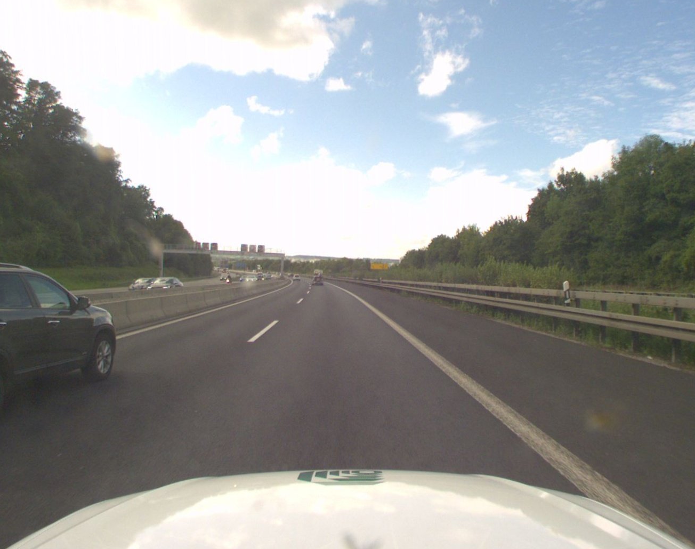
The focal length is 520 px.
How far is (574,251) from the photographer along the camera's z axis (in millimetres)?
55536

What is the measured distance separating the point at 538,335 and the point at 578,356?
323cm

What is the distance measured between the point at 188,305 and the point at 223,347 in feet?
43.5

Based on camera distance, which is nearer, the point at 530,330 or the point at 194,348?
the point at 194,348

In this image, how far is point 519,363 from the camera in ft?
29.4

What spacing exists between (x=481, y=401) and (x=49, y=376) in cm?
531

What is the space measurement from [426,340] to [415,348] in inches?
61.6

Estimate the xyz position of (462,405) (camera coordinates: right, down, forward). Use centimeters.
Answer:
(135, 153, 616)

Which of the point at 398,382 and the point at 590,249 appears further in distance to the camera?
the point at 590,249

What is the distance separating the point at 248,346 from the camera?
1151 cm

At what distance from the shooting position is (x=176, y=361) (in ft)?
30.7

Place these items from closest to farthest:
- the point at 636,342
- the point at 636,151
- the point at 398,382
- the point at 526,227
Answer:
the point at 398,382 → the point at 636,342 → the point at 636,151 → the point at 526,227

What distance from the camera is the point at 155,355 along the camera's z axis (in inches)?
399

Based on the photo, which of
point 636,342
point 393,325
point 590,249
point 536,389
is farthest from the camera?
point 590,249

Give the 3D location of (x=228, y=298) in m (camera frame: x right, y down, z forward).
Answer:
(-7.75, 1.54, 33.09)

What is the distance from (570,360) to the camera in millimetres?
9086

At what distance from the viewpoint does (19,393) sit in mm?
5792

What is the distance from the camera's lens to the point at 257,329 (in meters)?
15.2

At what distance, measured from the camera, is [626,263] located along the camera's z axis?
46.8 meters

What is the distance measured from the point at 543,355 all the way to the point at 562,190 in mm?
75623

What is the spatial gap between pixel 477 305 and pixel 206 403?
17.9 meters

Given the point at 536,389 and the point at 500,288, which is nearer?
the point at 536,389

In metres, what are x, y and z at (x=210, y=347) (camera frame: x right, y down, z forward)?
(-3.01, 1.59, 11.22)
